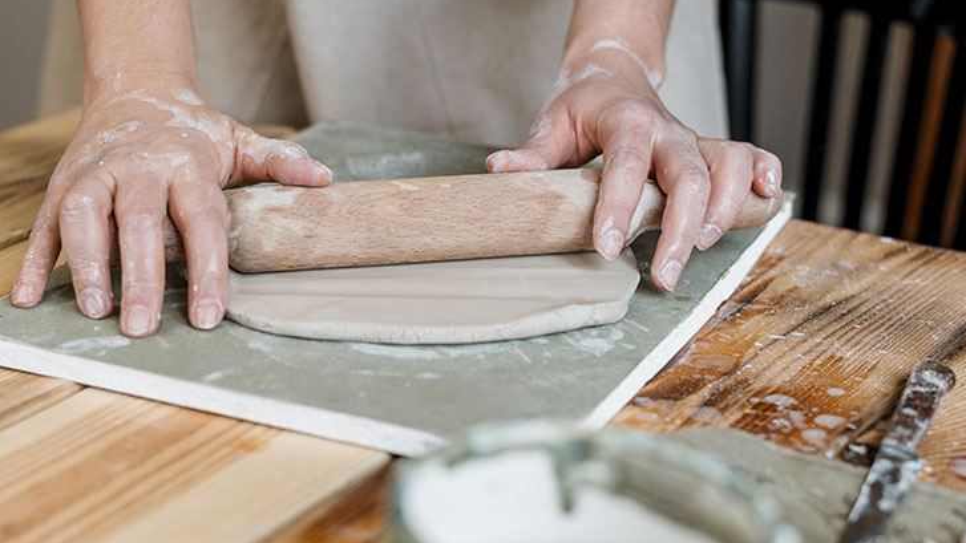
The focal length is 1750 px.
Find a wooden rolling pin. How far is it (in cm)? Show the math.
Location: (424, 222)
Edges: (110, 238), (780, 201)
Apparent size = √((780 − 110)² + (238 − 201)²) = 671 px
Physical size ≈ 35.9 cm
Depth = focal length × physical size / apparent size = 1750 × 35.9 / 671 = 93.6 cm
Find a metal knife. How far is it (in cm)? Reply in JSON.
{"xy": [892, 462], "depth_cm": 79.5}
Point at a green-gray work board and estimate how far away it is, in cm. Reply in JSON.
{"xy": [368, 369], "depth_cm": 85.4}
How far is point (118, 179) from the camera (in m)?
0.937
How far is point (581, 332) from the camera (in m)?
0.898
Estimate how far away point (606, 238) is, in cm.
92.9
